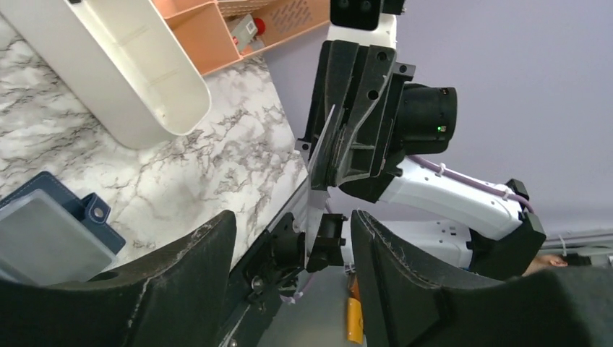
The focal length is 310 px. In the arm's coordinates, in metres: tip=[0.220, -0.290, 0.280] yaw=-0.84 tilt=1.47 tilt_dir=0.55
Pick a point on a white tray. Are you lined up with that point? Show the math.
White tray: at (111, 83)
Spot straight below the gripper: (31, 271)
Offset right in the image: about -0.016 m, ignoring height (the point only appears right of the landing spot because of the viewpoint)
Offset up in the image: about 0.172 m
Image right, in the arm's axes = (cos(yaw), sin(yaw)) = (cos(-0.84), sin(-0.84)) = (0.667, -0.745)
Image up, in the arm's axes = (-sin(yaw), cos(yaw)) = (0.745, 0.667)
Move = offset right * image right + offset up * image up = -0.016 * (0.667, -0.745) + 0.172 * (0.745, 0.667) = (0.117, 0.127) m
New position = tip + move = (0.220, -0.290) + (0.117, 0.127) = (0.337, -0.163) m
Length of the move = sqrt(0.117^2 + 0.127^2) = 0.173 m
Lined up (within 0.02 m)? 0.173 >= 0.02, so no
